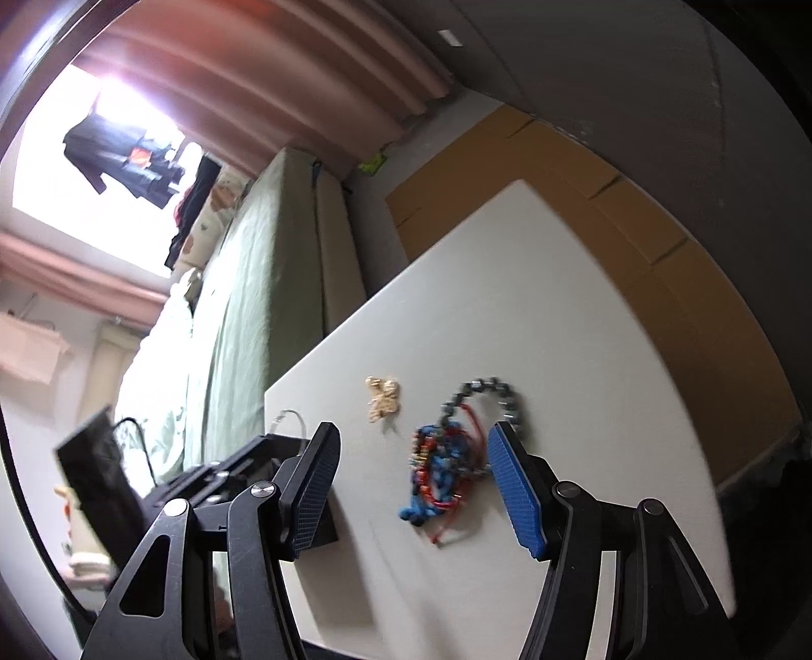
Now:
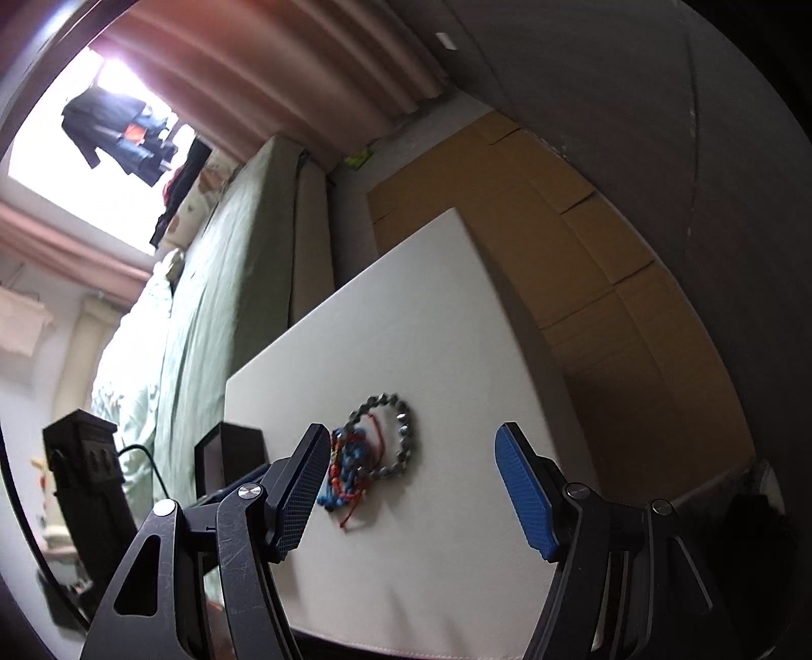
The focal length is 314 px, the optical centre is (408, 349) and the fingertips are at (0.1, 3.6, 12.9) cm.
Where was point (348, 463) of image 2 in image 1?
[445, 465]
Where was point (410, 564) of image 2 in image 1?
[526, 573]
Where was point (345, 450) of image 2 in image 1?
[442, 450]
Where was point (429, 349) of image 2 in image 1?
[522, 325]
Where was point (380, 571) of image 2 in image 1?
[487, 589]
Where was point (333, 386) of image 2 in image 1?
[407, 379]
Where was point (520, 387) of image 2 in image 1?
[642, 355]
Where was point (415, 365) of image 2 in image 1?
[509, 344]
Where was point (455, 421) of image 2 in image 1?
[570, 399]
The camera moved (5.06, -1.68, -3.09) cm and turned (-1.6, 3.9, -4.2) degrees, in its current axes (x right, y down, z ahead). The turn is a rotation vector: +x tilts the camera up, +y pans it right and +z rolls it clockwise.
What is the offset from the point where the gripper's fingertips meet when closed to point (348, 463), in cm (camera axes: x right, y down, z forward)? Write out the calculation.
Same point in image 1: (445, 465)
Lens distortion: too large to triangulate
Depth by eye ≈ 22.2 cm
Right of the camera ≈ -4.6 cm
Down from the camera ≈ 8.5 cm
From the fingertips = (right, down, depth) - fingertips = (-4.6, 8.5, 22.2) - (0.1, 3.6, 12.9) = (-4.7, 4.9, 9.3) cm
Would the fingertips close on that exact spot? no
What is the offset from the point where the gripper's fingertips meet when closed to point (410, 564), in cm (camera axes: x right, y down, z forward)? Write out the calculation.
Same point in image 1: (526, 573)
Lens distortion: too large to triangulate
Depth by eye ≈ 18.4 cm
Right of the camera ≈ 0.1 cm
Down from the camera ≈ 15.2 cm
From the fingertips = (right, down, depth) - fingertips = (0.1, 15.2, 18.4) - (0.1, 3.6, 12.9) = (0.0, 11.6, 5.5) cm
Would the fingertips close on that exact spot? no
